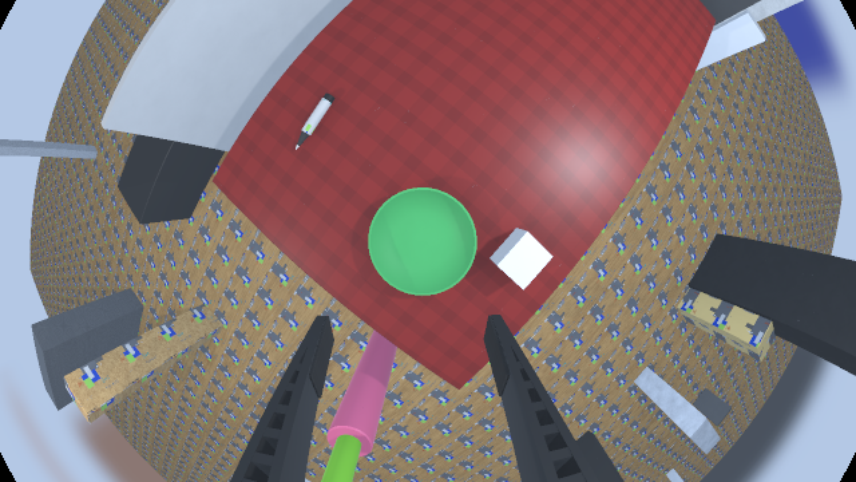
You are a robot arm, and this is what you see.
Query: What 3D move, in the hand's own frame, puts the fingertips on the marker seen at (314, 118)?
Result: Estimate: 136 millimeters to the left, 69 millimeters up and 341 millimeters forward.
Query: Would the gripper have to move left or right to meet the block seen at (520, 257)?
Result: Hmm, right.
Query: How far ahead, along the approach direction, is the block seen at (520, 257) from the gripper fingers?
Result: I'd say 219 millimeters.
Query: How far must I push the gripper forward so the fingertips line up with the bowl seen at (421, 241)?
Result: Estimated 279 millimeters.
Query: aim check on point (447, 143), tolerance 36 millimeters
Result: no
